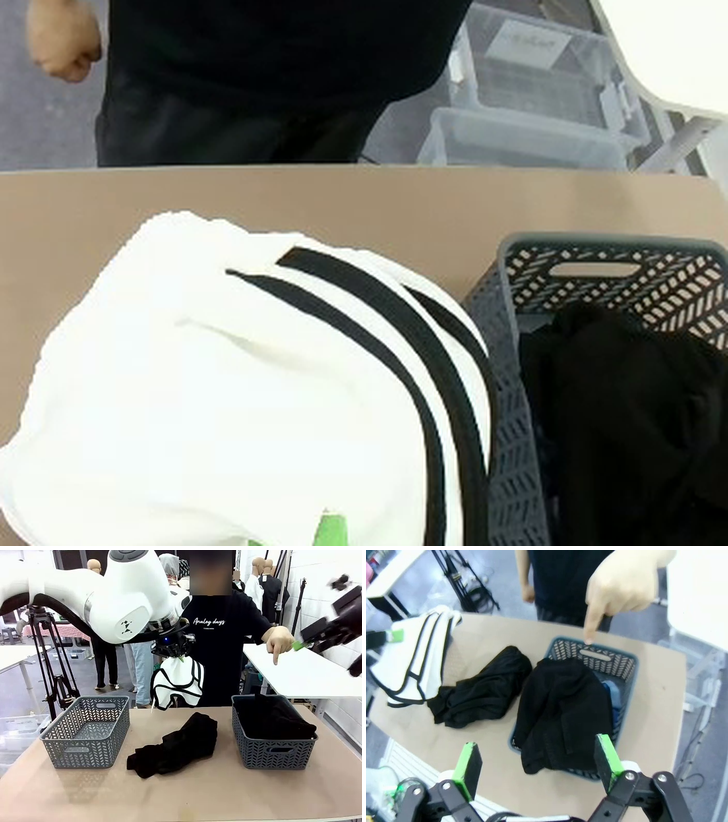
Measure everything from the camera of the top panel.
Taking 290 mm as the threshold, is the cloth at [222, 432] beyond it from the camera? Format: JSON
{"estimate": false}

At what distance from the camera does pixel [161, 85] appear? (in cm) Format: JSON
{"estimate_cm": 70.1}

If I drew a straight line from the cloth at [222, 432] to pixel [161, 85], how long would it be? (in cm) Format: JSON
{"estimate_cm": 62.2}

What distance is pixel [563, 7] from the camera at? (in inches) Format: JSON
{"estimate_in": 88.8}

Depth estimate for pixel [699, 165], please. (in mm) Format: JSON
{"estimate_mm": 2080}

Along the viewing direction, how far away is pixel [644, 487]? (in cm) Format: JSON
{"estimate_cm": 38.9}

